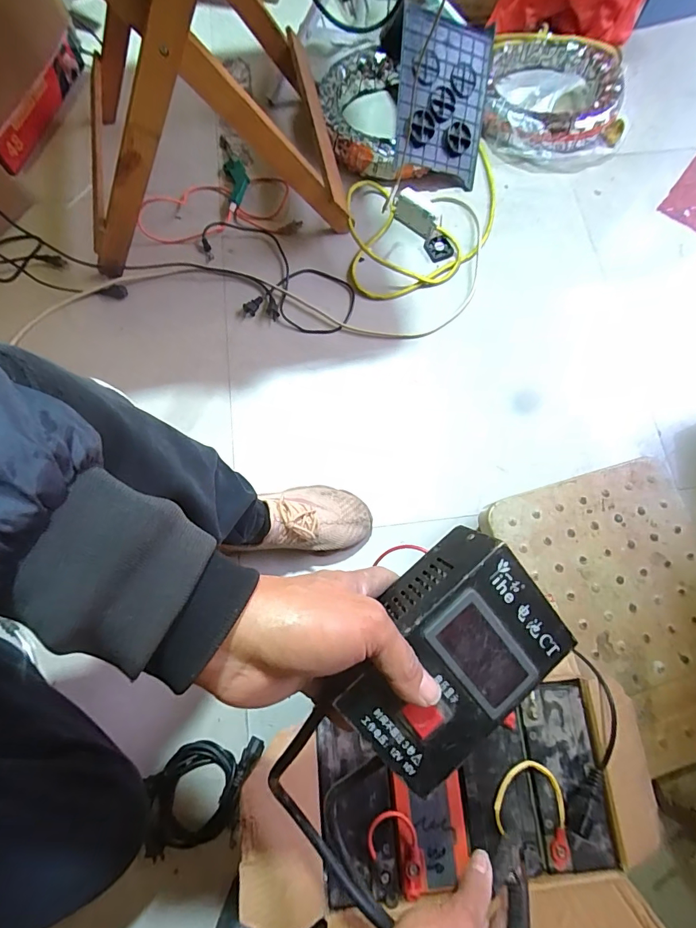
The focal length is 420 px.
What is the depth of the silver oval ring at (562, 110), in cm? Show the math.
Endpoints: (486, 101), (623, 101)
Real span ≈ 31.5 cm
Span in the image = 623 − 486 = 137 px
Distance from the camera = focal length × real span ÷ span in the image = 420 × 31.5 ÷ 137 = 96.6 cm
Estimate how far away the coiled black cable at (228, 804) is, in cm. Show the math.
Endpoints: (261, 740), (145, 857)
Real span ≈ 23.7 cm
Span in the image = √((261 − 145)² + (857 − 740)²) = 165 px
Distance from the camera = focal length × real span ÷ span in the image = 420 × 23.7 ÷ 165 = 60.3 cm
